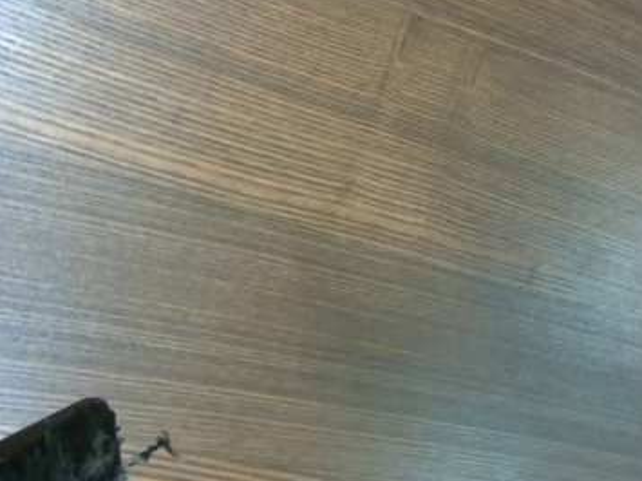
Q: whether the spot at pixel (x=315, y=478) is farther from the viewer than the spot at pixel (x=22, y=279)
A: yes
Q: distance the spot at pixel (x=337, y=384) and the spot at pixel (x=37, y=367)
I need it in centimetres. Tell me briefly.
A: About 12.8 centimeters.
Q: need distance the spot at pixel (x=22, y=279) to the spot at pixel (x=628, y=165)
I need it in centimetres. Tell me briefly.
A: 27.9 centimeters or so.
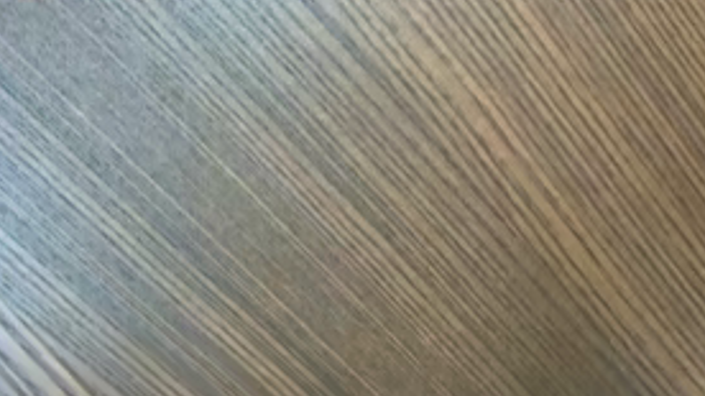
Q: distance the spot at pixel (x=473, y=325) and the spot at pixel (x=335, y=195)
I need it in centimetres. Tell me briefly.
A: About 5.3 centimeters.
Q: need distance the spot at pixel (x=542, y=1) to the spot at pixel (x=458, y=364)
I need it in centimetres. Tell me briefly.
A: 10.2 centimeters or so.
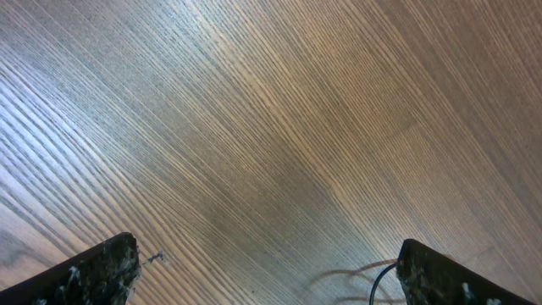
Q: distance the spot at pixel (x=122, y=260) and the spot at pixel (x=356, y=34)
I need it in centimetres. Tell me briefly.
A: About 21.9 centimeters.
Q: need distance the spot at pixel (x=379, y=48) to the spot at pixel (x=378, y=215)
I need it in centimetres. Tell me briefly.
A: 15.0 centimeters or so.
